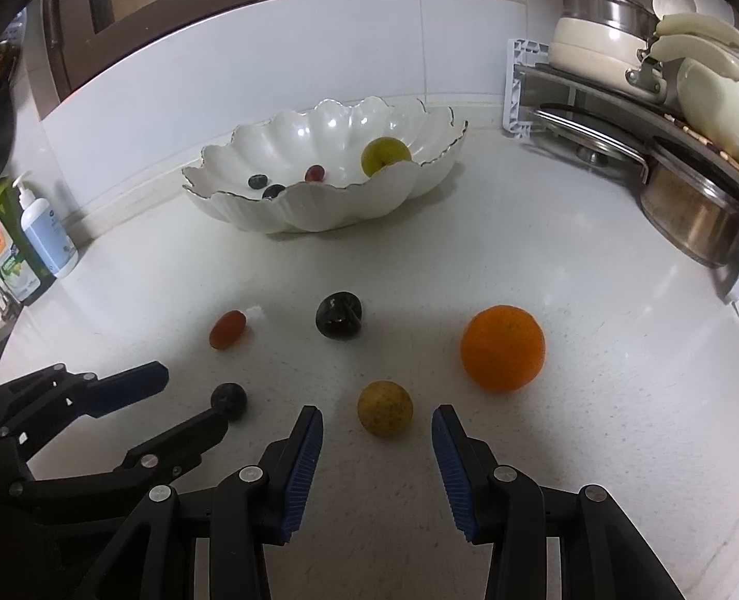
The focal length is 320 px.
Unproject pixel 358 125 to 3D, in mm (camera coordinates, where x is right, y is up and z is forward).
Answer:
(-16, 229, 374)

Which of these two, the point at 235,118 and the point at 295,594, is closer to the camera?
the point at 295,594

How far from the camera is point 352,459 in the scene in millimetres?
139

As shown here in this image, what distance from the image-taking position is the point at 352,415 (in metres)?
0.155

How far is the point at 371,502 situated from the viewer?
0.406 ft

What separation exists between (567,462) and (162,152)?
1.832ft

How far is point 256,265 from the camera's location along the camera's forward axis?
0.822 ft

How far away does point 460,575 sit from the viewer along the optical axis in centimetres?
9.4

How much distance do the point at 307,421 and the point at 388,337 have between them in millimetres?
91

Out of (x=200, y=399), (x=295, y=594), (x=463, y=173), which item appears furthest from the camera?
(x=463, y=173)

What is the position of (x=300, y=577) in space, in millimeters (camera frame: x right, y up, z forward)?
(-32, -122, 99)

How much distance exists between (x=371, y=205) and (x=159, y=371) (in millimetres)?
174

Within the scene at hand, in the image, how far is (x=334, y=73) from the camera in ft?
1.181

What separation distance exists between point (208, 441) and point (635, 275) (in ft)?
1.059

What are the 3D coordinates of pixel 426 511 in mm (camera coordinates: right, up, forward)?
(25, -94, 118)

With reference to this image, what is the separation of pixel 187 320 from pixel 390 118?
0.325 meters

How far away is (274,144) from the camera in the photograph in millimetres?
368

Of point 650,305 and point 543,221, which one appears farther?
point 543,221

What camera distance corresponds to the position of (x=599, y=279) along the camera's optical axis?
203 mm

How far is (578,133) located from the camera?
0.288 m

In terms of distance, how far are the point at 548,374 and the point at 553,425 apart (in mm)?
31

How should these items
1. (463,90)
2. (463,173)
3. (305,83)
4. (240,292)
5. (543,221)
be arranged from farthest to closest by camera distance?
(463,90) → (305,83) → (463,173) → (543,221) → (240,292)

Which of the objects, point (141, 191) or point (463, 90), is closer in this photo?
point (141, 191)
